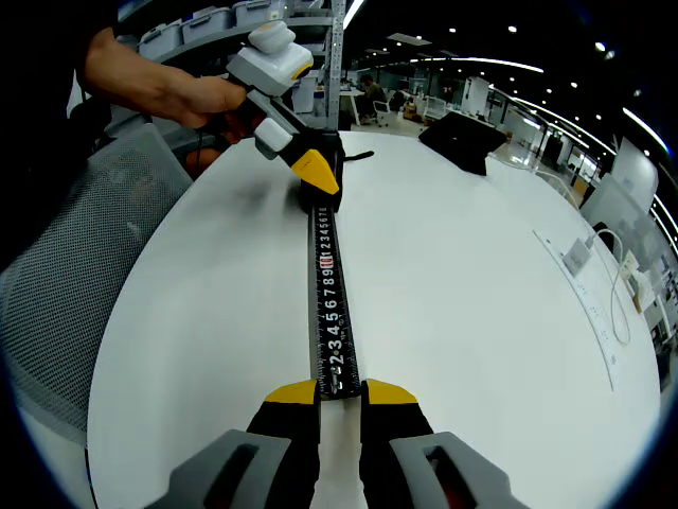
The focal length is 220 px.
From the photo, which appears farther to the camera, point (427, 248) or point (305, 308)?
point (427, 248)

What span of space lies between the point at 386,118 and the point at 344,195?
4.974 meters

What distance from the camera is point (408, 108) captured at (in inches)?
152.57

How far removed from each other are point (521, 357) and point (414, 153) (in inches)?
18.14

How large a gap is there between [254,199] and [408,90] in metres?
5.917

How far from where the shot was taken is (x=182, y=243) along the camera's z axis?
0.207m

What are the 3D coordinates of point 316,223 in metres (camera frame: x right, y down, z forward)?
(-0.025, -0.046, 0.211)

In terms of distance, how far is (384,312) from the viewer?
0.167 meters

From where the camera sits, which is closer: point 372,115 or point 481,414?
point 481,414

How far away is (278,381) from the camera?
127 mm

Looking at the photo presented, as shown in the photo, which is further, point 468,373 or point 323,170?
point 323,170

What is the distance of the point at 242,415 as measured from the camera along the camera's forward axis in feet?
0.356

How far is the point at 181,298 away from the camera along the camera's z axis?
0.161 metres

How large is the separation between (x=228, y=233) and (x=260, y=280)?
3.26 inches

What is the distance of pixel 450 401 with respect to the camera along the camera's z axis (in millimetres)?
121

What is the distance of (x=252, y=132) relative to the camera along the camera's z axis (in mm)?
195

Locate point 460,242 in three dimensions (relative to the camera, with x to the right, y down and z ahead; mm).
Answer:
(137, -33, 232)

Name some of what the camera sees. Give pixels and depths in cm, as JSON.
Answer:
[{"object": "blade", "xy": [327, 286], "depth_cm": 16.0}]
